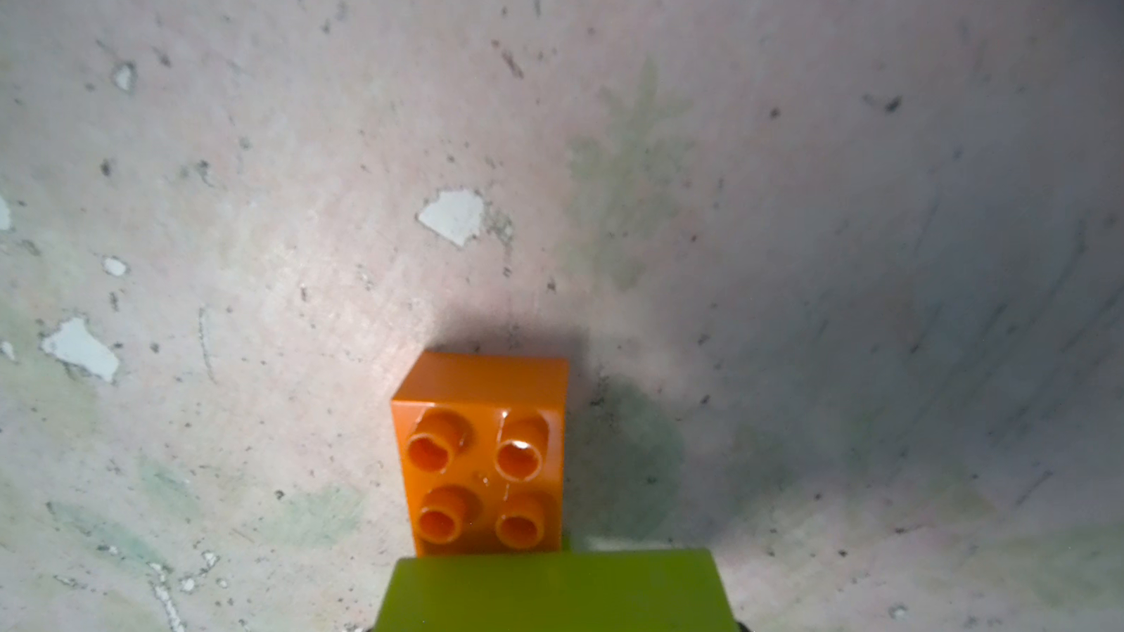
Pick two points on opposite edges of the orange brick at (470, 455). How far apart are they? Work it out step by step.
Actual size ≈ 2.9 cm
Edges: (400, 452), (563, 460)
Apparent size = √((563 - 400)² + (460 - 452)²) = 163 px
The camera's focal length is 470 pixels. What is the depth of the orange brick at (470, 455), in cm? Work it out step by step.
Depth = focal length × actual size / apparent size = 470 × 2.9 / 163 = 8.4 cm
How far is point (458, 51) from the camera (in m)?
0.080
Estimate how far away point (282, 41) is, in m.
0.081
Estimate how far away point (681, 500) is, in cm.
11.7
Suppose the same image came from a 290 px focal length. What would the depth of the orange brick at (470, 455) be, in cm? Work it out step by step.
Depth = focal length × actual size / apparent size = 290 × 2.9 / 163 = 5.2 cm
